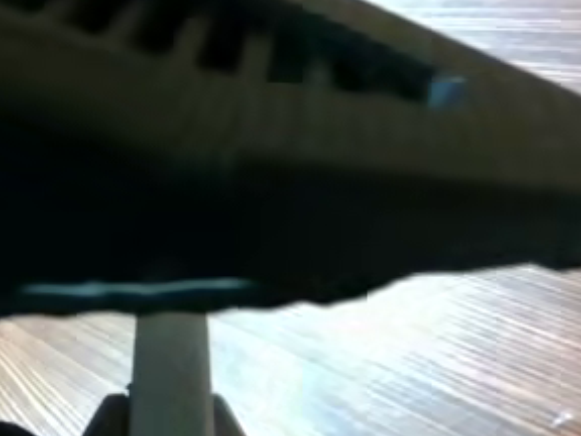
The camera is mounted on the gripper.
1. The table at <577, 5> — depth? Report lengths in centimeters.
I'd say 30.6 centimeters.
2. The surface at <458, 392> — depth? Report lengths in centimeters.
I'd say 30.5 centimeters.
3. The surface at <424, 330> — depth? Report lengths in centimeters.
I'd say 31.7 centimeters.
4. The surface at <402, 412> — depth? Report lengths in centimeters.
I'd say 31.6 centimeters.
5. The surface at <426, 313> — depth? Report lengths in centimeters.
I'd say 31.8 centimeters.
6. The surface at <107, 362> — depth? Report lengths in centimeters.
I'd say 41.8 centimeters.
